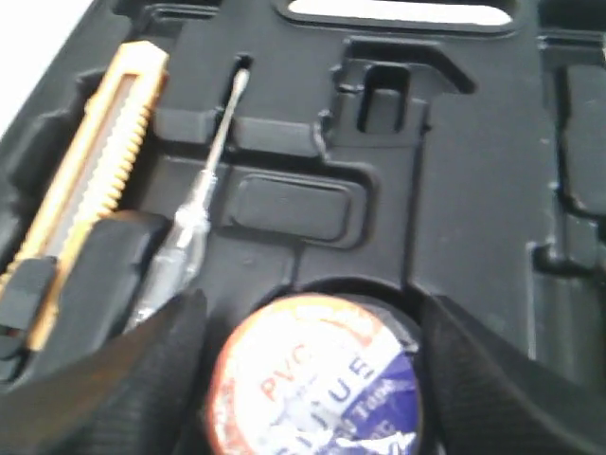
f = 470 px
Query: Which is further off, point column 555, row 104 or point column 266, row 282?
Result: Point column 555, row 104.
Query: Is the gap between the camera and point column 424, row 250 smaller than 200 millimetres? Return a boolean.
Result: True
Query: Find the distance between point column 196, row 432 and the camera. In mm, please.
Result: 124 millimetres.
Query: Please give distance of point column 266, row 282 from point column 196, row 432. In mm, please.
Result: 45 millimetres.
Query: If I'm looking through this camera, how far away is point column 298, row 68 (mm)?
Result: 198 millimetres.
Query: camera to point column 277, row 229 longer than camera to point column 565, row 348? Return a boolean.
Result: True
